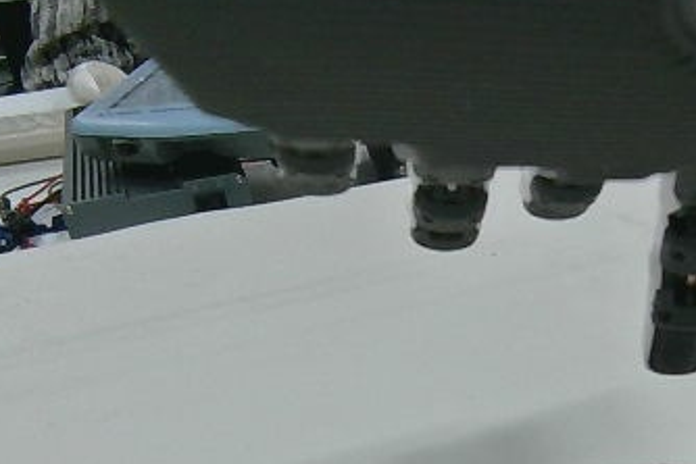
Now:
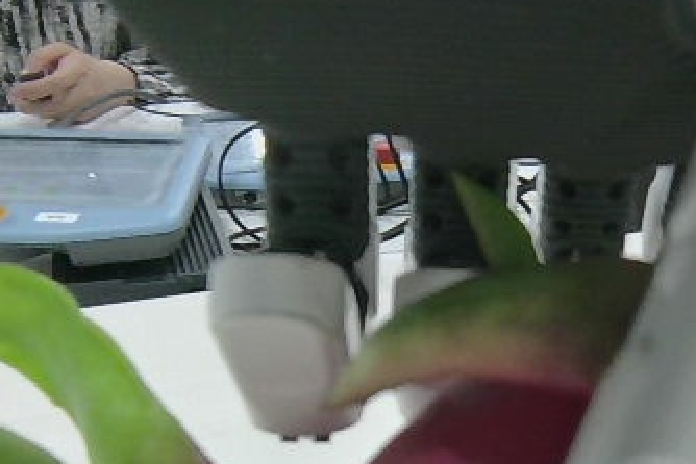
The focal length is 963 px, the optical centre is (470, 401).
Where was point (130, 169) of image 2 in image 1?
hidden
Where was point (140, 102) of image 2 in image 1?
hidden
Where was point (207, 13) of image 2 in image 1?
on the gripper
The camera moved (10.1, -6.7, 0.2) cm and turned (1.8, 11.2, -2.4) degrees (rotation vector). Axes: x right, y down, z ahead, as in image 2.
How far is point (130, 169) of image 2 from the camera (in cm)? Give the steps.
Same point in image 1: hidden, so can't triangulate
Depth ≈ 71.3 cm
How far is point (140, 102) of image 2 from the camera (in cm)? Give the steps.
Same point in image 1: hidden, so can't triangulate
Depth ≈ 116.8 cm
